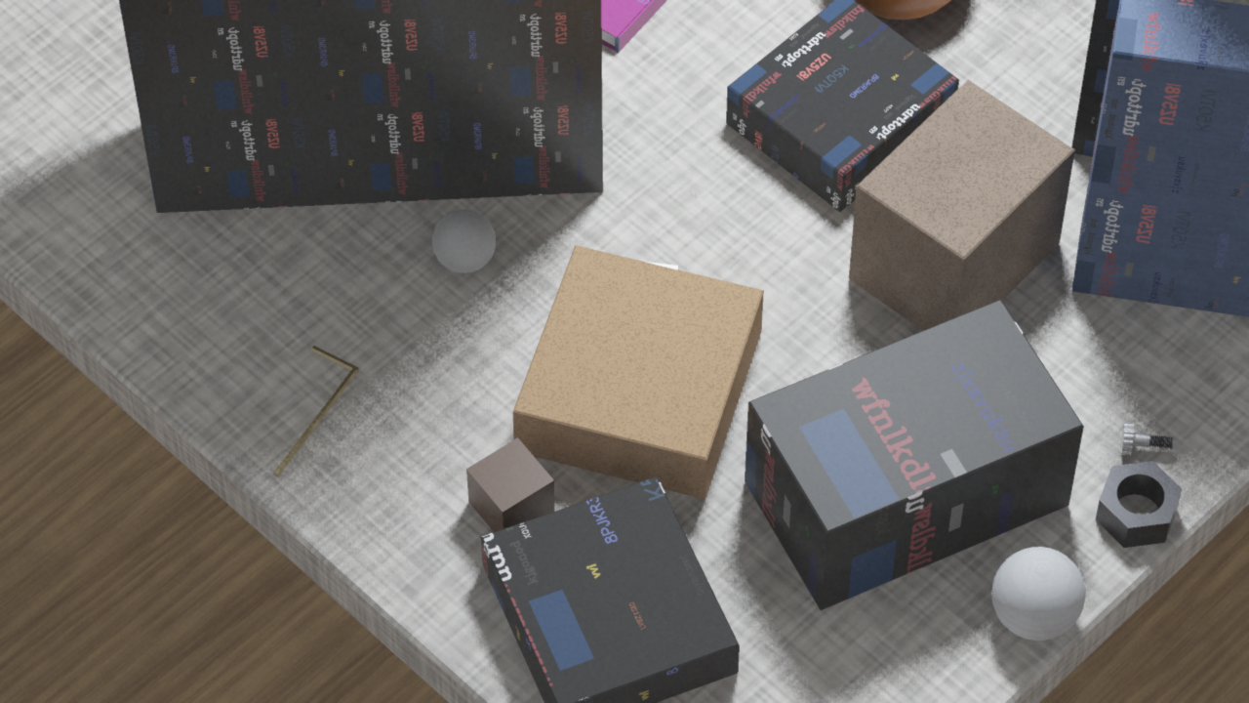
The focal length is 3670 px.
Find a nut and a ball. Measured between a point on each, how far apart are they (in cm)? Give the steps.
Nut: at (1144, 485), depth ≈ 161.3 cm
Ball: at (1038, 594), depth ≈ 154.9 cm
Gap in the image plane ≈ 6.9 cm
Depth gap = 161.3 - 154.9 = 6.4 cm
Straight-line distance = sqrt(gap in the image plane^2 + depth gap^2) = sqrt(6.9^2 + 6.4^2) = 9.4 cm
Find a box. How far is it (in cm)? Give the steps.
Pixel: (911, 453)
Edges: (764, 514), (1059, 389)
Size in pixels = sqrt((1059 - 764)^2 + (514 - 389)^2) = 320 px
Actual size ≈ 14.0 cm
Distance from the camera = focal length * actual size / size in pixels = 3670 * 14.0 / 320 = 160.6 cm
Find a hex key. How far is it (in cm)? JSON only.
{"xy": [325, 407], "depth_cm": 164.3}
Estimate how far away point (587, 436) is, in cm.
160.4
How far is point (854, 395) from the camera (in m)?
1.571
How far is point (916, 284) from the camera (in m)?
1.645
